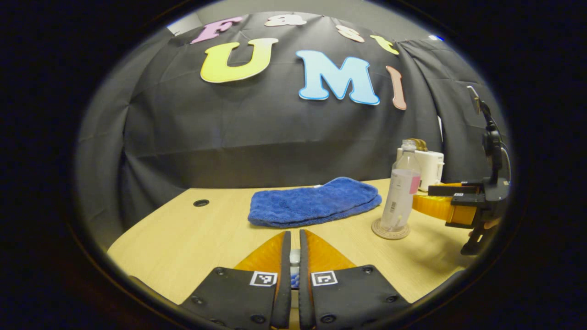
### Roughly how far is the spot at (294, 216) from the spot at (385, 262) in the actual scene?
~8.6 in

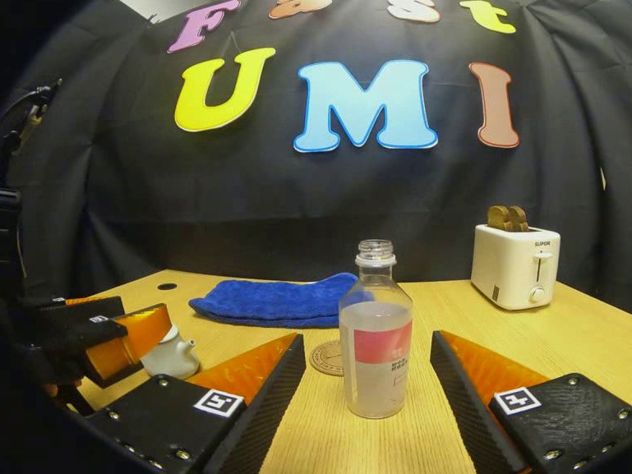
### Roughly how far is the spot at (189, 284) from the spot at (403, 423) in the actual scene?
~24.8 in

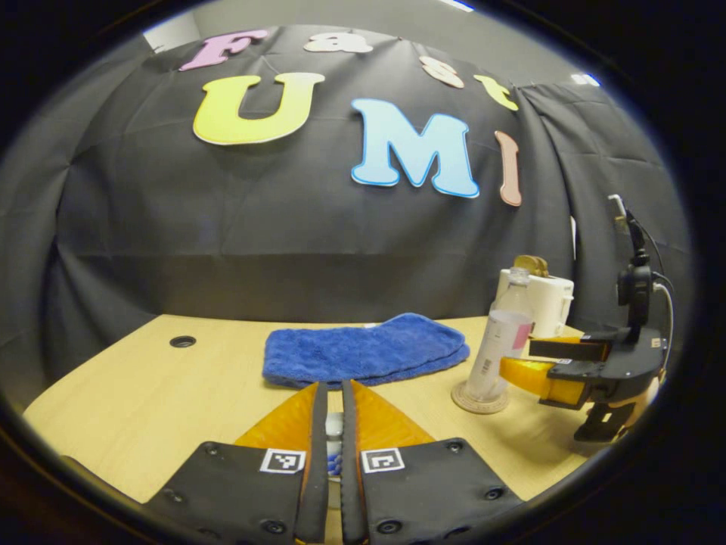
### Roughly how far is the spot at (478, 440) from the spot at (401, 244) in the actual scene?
~20.0 in

